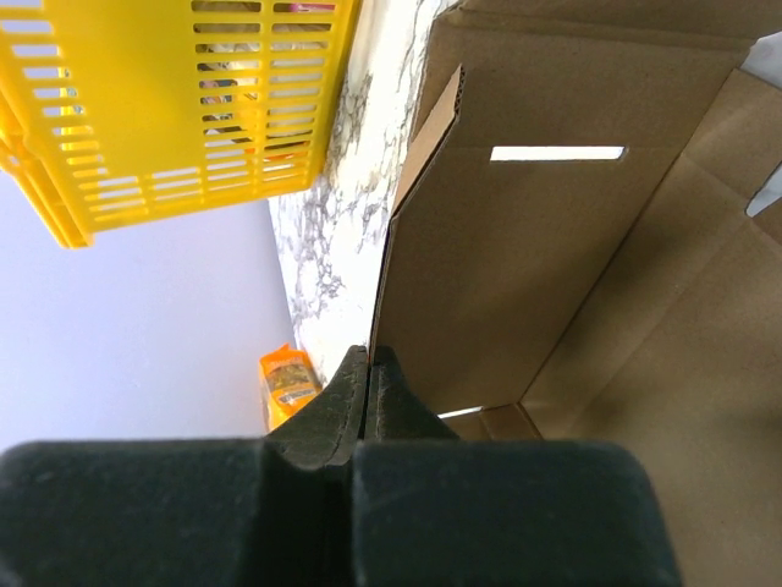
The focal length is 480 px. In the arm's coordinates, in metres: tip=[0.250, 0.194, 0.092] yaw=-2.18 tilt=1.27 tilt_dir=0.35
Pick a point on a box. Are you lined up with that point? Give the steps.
Box: at (571, 299)
Spot straight below the gripper: (585, 324)
Offset right in the image ~ -0.005 m
Offset up in the image ~ 0.009 m
Image right, in the arm's axes = (cos(yaw), sin(yaw)) = (cos(-2.18), sin(-2.18)) = (-0.572, -0.820)
Image up, in the arm's axes = (-sin(yaw), cos(yaw)) = (0.820, -0.572)
Move = offset right * image right + offset up * image up = -0.005 * (-0.572, -0.820) + 0.009 * (0.820, -0.572) = (0.010, -0.001) m
Target = tip + move = (0.250, 0.194) + (0.010, -0.001) = (0.260, 0.193) m
Distance to move = sqrt(0.010**2 + (-0.001)**2) = 0.010 m
Lined up (within 0.02 m)? 0.010 < 0.02, so yes
